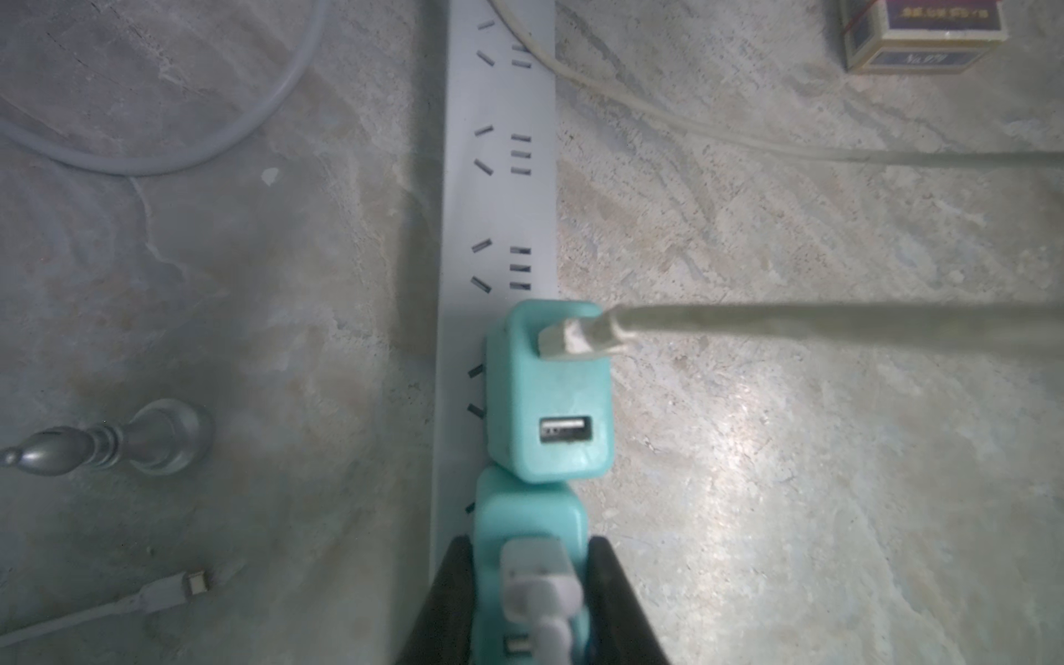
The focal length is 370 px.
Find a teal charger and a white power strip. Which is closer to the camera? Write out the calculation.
Teal charger: pixel (548, 405), depth ≈ 7.6 cm
White power strip: pixel (500, 169), depth ≈ 12.3 cm
Depths: 7.6 < 12.3
Answer: teal charger
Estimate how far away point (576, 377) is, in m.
0.078
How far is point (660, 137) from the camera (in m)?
0.157
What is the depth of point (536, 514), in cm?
7.6
